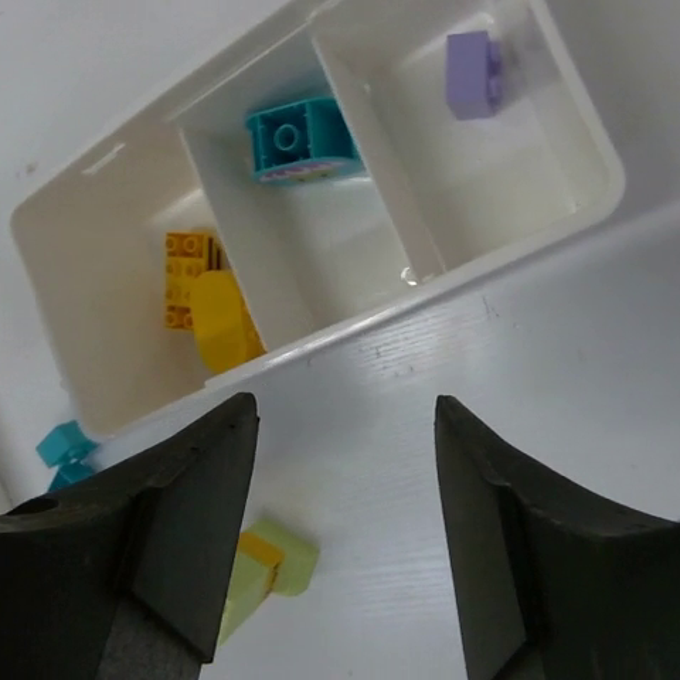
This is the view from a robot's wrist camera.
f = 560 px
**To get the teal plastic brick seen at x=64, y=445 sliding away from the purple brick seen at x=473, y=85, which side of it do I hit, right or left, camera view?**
right

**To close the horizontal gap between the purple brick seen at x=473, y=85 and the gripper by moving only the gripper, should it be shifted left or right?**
right

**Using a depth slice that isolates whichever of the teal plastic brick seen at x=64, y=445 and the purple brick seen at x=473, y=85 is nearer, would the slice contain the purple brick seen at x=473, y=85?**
yes

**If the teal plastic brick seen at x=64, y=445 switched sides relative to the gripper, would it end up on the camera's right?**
yes

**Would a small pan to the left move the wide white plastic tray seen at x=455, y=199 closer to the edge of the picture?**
yes

